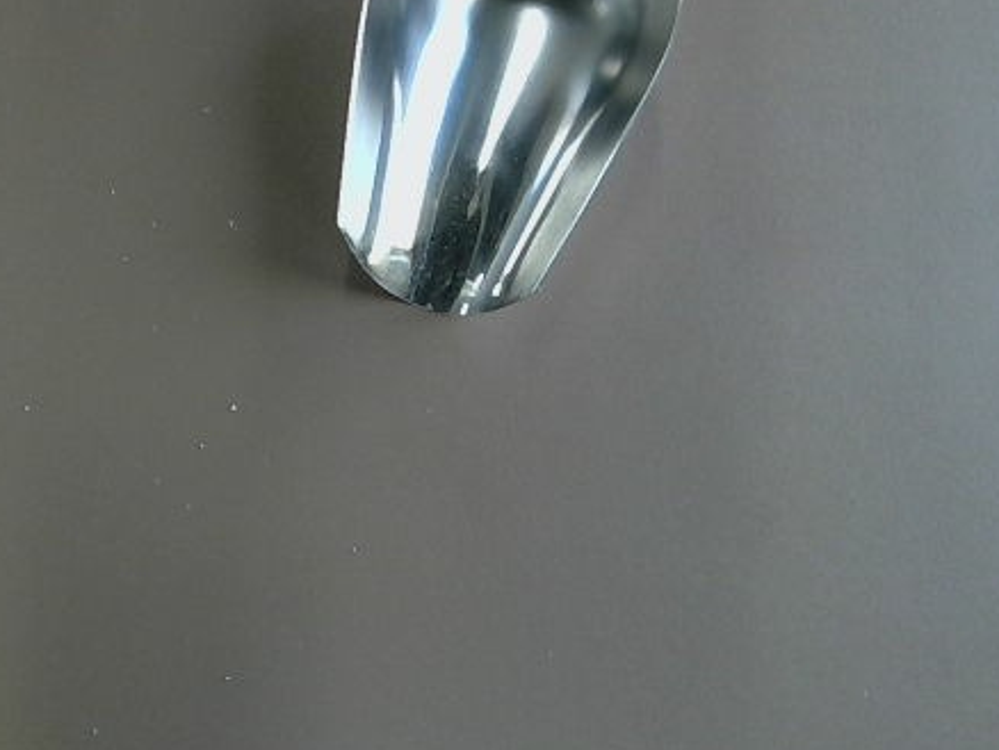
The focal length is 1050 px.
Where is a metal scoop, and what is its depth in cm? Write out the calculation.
Pixel: (521, 3)
Edges: (366, 2), (656, 74)
Size in the image = √((656 - 366)² + (74 - 2)²) = 299 px
Physical size ≈ 9.4 cm
Distance = focal length × physical size / size in the image = 1050 × 9.4 / 299 = 33.0 cm
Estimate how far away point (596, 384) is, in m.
0.348
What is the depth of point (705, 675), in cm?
33.1
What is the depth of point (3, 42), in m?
0.380
